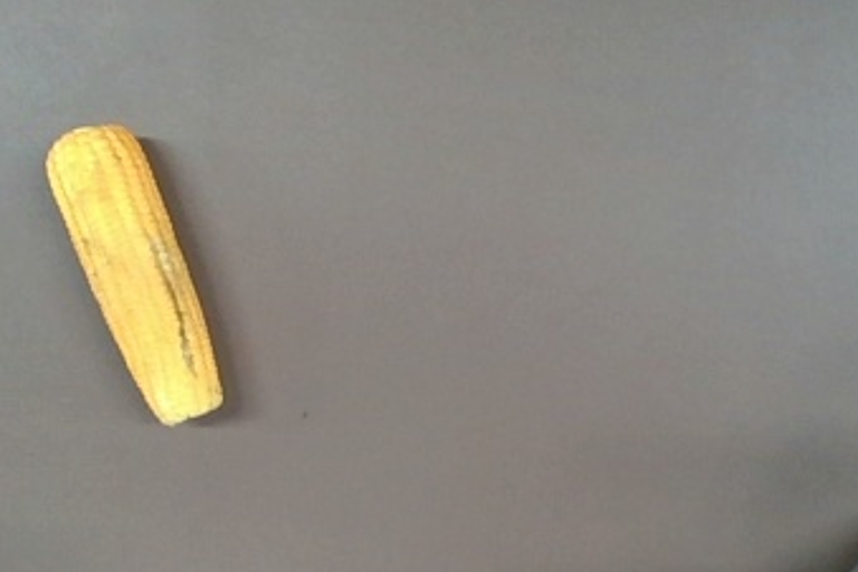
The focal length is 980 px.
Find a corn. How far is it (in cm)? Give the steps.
Location: (99, 175)
Edges: (81, 130), (196, 416)
Size in the image = √((196 - 81)² + (416 - 130)²) = 308 px
True size ≈ 15.1 cm
Depth = focal length × true size / size in the image = 980 × 15.1 / 308 = 48.0 cm
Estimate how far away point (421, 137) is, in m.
0.507
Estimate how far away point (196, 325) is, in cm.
49.8
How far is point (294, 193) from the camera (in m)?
0.516
